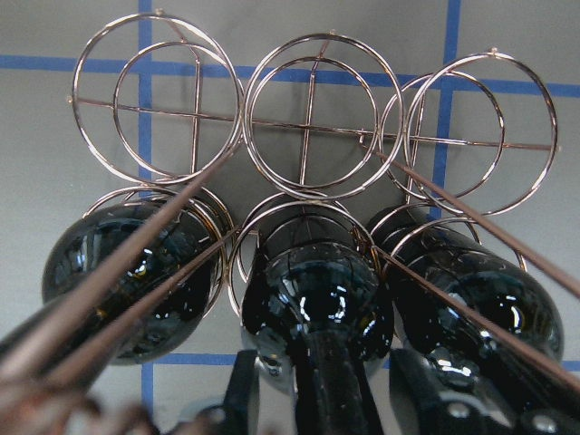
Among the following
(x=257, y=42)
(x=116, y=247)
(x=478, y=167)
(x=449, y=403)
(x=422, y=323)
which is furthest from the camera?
(x=478, y=167)

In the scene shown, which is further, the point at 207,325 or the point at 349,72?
the point at 207,325

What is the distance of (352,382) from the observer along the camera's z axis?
13.2 cm

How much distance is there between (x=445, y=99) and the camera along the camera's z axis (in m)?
0.333

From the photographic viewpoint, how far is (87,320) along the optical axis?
140 mm

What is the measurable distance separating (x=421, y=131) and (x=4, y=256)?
0.354m

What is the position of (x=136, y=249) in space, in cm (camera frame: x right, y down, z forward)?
(-6.6, 1.4, 17.3)

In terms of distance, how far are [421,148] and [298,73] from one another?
11.5 centimetres

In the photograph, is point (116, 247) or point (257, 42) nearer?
point (116, 247)

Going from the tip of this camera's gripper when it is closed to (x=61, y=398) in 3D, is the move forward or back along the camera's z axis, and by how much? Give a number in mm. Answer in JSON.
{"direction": "back", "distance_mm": 51}

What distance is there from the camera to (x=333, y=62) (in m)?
0.322

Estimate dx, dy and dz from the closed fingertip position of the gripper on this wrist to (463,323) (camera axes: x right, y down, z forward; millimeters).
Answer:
(63, -12, 24)

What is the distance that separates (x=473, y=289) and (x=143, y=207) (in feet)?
0.519

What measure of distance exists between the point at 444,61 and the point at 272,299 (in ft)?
0.819

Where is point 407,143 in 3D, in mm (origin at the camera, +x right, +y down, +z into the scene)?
(89, -56, 332)

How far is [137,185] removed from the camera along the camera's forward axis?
12.70 inches

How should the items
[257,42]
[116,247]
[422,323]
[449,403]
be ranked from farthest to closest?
[257,42] > [422,323] > [116,247] > [449,403]

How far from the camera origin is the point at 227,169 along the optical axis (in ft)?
1.096

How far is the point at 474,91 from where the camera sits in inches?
13.13

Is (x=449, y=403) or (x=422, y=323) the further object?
(x=422, y=323)

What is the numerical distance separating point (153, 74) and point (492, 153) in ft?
0.907

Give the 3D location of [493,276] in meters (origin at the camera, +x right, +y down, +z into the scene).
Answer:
(0.089, 0.028, 0.188)

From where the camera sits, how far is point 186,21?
315mm

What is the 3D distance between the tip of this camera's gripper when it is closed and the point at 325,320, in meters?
0.020

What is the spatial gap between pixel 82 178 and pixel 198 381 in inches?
7.68

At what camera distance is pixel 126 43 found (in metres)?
0.318

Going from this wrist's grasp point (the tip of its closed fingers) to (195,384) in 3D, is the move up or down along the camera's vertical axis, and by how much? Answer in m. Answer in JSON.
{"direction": "down", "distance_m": 0.088}
